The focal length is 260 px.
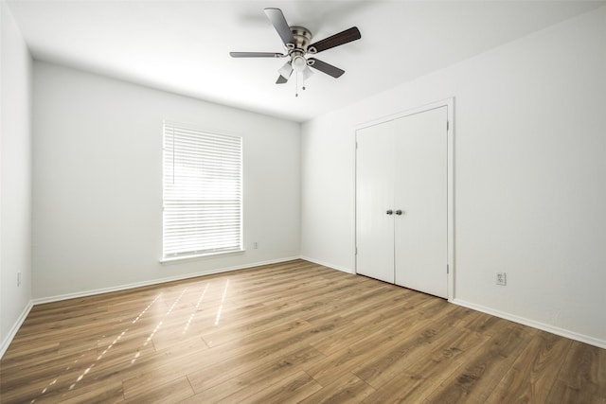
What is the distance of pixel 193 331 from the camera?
7.29ft

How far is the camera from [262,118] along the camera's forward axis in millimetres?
4559

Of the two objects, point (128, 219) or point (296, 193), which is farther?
point (296, 193)

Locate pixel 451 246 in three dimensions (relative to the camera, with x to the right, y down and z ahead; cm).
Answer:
(163, 49, 287)

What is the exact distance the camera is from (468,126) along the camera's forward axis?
275cm

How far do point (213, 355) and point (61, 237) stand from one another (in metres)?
2.41

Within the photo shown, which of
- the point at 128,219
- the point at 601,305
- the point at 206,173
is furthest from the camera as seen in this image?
the point at 206,173

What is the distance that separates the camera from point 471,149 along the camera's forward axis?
2.72 metres

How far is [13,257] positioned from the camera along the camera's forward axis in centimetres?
220

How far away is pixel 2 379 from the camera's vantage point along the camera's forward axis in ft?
5.20

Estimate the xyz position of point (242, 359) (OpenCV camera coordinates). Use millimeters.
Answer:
(-421, 1099, 1822)

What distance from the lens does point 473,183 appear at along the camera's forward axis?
8.86 feet

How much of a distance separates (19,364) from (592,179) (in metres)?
4.37

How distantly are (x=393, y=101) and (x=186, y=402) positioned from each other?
3.65 meters

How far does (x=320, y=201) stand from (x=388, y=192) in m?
1.41

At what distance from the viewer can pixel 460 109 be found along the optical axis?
2.81 m

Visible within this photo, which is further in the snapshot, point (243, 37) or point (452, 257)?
point (452, 257)

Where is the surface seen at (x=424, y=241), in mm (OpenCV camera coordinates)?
(1456, 476, 3117)

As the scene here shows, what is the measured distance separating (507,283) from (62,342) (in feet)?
12.7

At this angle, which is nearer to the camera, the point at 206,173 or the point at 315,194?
the point at 206,173

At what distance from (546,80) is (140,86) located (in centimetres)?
442

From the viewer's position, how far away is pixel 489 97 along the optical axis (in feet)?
8.53

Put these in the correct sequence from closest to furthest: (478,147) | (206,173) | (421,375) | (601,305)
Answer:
1. (421,375)
2. (601,305)
3. (478,147)
4. (206,173)
